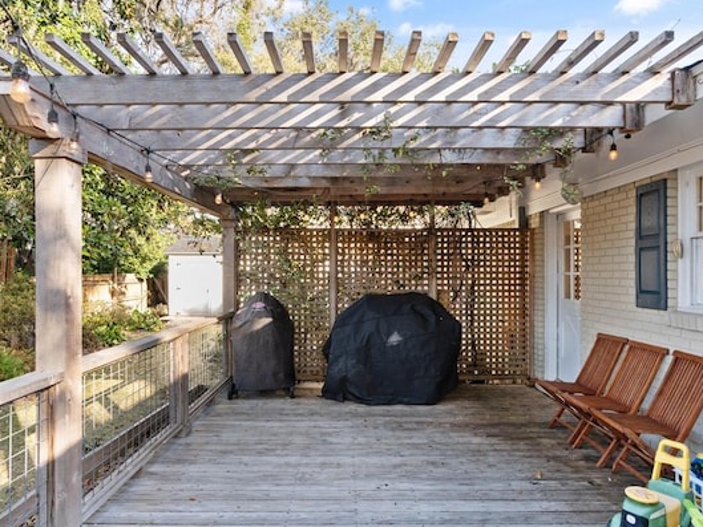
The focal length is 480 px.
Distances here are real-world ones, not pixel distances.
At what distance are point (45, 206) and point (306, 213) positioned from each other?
368 centimetres

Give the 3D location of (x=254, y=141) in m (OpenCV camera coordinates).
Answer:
(-0.76, -0.96, 3.79)

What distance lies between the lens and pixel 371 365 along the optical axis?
513cm

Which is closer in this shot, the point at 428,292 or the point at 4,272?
the point at 428,292

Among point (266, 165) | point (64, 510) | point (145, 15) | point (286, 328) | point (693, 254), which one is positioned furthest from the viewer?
point (145, 15)

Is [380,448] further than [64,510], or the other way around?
[380,448]

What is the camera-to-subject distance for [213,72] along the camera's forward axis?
2647 millimetres

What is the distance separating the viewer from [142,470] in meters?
3.43

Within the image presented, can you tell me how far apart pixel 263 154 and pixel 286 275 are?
7.07ft

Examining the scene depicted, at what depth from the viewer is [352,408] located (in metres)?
5.01

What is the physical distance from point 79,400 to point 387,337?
119 inches

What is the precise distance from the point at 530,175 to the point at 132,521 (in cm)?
466

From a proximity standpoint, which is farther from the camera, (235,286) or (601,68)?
(235,286)

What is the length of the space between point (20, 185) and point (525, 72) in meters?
7.09

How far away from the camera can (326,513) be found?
2851mm

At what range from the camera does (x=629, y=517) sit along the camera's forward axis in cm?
238

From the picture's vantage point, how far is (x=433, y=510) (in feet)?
9.39

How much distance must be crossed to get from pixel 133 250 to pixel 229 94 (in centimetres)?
699

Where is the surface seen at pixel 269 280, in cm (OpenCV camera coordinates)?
(-106, 22, 622)

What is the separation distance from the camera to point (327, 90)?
267cm

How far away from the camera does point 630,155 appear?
3.84 meters

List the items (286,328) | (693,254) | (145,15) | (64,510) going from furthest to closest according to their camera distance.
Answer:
1. (145,15)
2. (286,328)
3. (693,254)
4. (64,510)

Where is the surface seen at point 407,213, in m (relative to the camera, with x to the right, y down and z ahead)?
(0.74, -0.66, 6.27)
